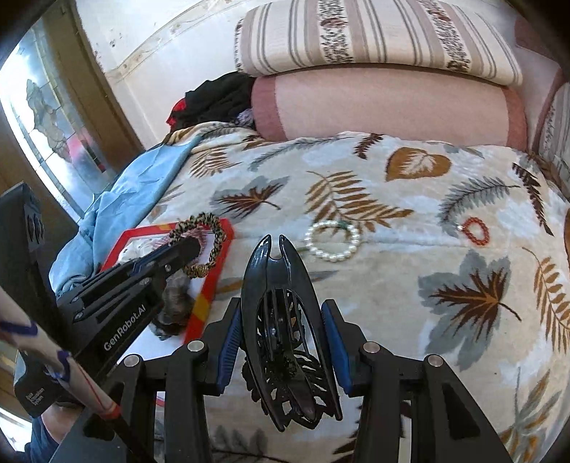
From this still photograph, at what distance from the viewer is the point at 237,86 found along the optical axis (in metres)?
0.62

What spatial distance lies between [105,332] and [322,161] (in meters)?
0.42

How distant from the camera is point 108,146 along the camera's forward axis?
2.763ft

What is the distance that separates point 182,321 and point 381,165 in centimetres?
39.1

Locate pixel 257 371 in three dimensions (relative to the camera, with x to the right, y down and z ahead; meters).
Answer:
(-0.012, 0.063, 0.086)

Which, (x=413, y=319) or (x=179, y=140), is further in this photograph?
(x=179, y=140)

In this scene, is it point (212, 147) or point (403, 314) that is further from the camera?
point (212, 147)

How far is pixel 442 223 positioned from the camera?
0.827 ft

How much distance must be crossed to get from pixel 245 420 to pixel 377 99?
61.4cm

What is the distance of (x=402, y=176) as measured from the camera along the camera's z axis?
327mm

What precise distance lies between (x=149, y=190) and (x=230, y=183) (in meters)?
0.28

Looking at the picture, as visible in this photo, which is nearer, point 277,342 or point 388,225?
point 277,342

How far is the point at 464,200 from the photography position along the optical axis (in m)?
0.26

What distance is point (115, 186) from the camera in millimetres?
658

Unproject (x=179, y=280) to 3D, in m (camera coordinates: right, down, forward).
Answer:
(-0.115, 0.052, 0.219)

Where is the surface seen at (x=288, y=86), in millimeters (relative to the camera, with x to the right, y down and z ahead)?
(11, -373, 483)

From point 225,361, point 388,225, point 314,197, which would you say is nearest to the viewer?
point 225,361

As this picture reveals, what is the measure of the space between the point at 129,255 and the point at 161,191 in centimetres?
24.5

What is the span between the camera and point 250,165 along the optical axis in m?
0.47

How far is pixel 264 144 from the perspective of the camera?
556 millimetres

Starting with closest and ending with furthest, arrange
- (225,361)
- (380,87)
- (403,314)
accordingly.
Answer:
(225,361) → (403,314) → (380,87)

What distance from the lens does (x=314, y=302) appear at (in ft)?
0.35

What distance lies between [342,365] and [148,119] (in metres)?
1.43
